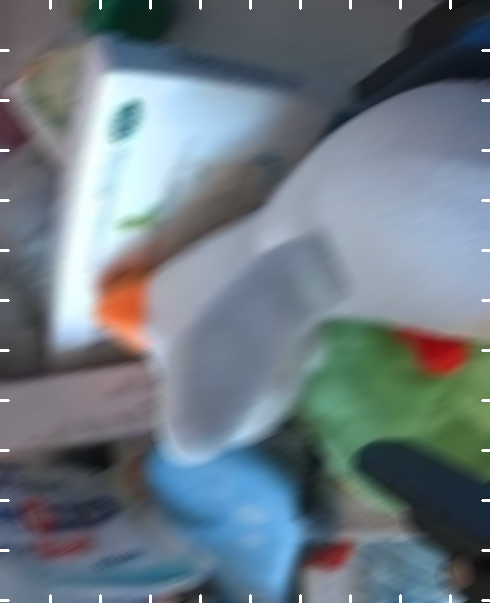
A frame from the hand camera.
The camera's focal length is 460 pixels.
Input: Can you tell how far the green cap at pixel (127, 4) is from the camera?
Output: The green cap at pixel (127, 4) sits 17.5 cm from the camera.
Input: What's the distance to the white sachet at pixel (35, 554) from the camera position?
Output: In this image, the depth of the white sachet at pixel (35, 554) is roughly 11.9 cm.
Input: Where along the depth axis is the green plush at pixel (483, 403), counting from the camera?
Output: In this image, the depth of the green plush at pixel (483, 403) is roughly 11.4 cm.
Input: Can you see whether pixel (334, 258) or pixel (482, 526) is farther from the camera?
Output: Seen from the camera, of pixel (334, 258) and pixel (482, 526) the further one is pixel (334, 258).
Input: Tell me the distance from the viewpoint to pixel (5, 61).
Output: Pixel (5, 61) sits 24.2 cm from the camera.
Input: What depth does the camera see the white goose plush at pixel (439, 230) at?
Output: Measured from the camera, the white goose plush at pixel (439, 230) is 7.6 cm away.
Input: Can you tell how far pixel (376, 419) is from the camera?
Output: Seen from the camera, pixel (376, 419) lies at a depth of 12.8 cm.
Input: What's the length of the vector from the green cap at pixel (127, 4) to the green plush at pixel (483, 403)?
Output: The distance of the green cap at pixel (127, 4) from the green plush at pixel (483, 403) is about 21.2 cm.
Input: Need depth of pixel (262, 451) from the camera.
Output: The z-distance from the camera to pixel (262, 451) is 13.9 cm.
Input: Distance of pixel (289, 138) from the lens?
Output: Pixel (289, 138) has a depth from the camera of 11.4 cm.
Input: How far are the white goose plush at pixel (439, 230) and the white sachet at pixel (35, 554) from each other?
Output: From the white goose plush at pixel (439, 230) to the white sachet at pixel (35, 554) it is 14.2 cm.
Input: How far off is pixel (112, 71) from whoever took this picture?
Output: The estimated depth of pixel (112, 71) from the camera is 8.2 cm.
